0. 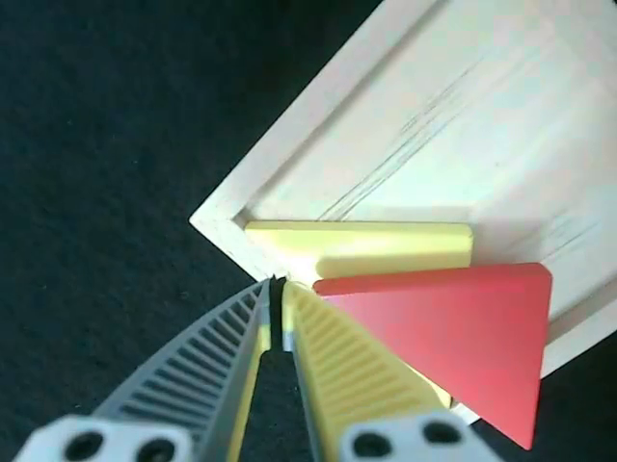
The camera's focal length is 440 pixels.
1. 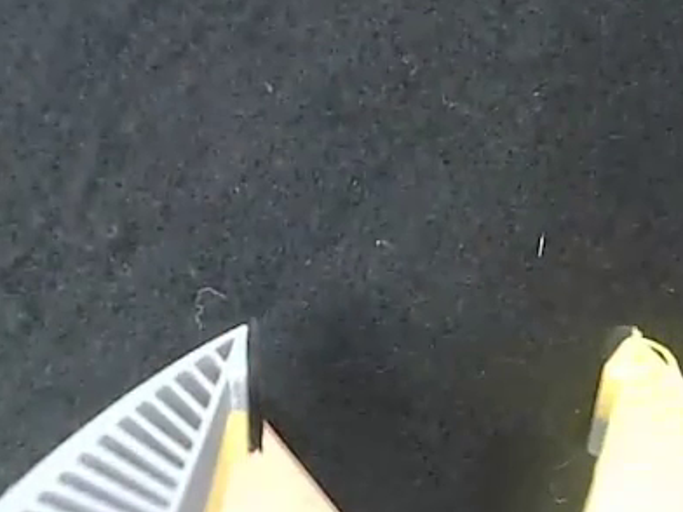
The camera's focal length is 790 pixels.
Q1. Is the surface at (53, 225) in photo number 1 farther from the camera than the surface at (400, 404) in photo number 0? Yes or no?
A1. Yes

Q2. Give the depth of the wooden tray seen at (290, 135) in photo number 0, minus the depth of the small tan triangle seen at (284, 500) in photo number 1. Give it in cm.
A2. -2.4

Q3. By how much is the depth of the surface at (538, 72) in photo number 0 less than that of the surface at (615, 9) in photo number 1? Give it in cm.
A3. 4.1

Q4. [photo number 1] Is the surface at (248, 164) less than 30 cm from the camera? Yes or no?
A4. Yes

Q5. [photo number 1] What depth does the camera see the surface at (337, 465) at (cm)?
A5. 15.5

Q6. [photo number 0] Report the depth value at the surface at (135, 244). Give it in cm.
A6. 14.6

